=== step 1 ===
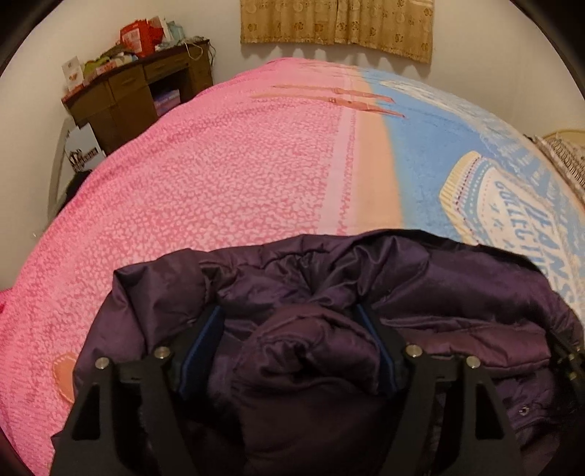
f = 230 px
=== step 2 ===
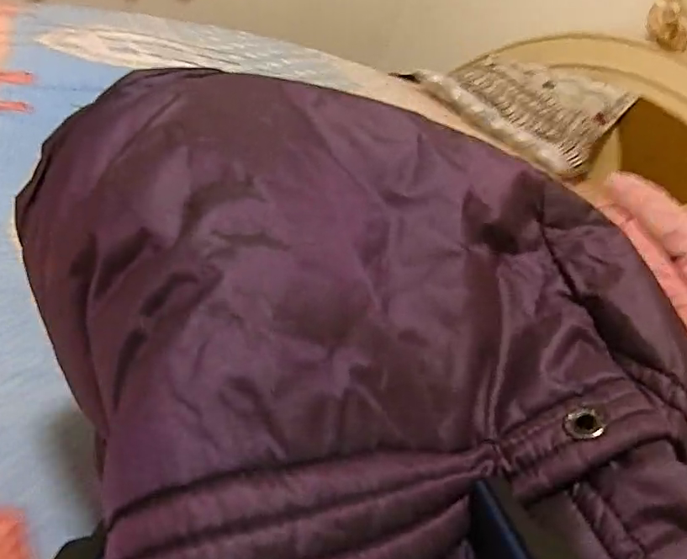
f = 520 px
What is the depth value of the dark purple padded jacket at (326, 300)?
It's 111 millimeters away.
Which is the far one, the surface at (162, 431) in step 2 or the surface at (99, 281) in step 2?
The surface at (99, 281) in step 2 is further away.
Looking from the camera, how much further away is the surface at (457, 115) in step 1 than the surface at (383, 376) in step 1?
I'd say 320 millimeters.
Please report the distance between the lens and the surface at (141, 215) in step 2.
Roughly 111 millimeters from the viewpoint.
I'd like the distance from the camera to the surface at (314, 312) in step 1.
85 millimeters.
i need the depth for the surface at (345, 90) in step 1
Estimated at 384 millimeters.
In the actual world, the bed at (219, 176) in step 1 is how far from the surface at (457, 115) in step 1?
Estimated: 621 millimeters.
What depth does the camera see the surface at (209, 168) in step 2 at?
The surface at (209, 168) in step 2 sits about 121 millimeters away.
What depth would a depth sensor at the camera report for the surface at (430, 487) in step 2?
Roughly 94 millimeters.
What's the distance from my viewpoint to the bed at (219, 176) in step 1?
182 millimeters, roughly.
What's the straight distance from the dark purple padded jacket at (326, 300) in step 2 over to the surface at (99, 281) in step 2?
Somewhere around 52 millimeters.
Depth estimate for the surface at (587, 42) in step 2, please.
The depth is 1473 millimeters.
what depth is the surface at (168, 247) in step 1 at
Roughly 137 millimeters.
